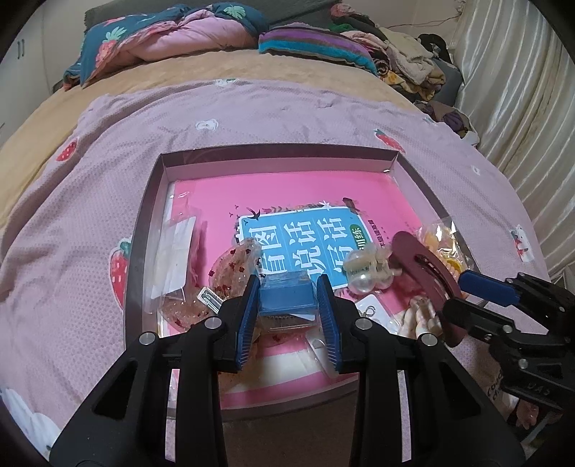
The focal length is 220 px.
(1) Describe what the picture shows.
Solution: Black gripper fingers reach over a pink-lined, dark-edged tray of small items on a bed, with another gripper at the right and piled clothes behind.
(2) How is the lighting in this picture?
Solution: Bright and fairly even
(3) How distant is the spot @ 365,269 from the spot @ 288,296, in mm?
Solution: 81 mm
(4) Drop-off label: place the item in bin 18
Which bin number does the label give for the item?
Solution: Bin 18
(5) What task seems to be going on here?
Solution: A gripper seems to be picking up or placing a small item in a tray of assorted things.
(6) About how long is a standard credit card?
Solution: A standard credit card is about 8.6 centimetres long.
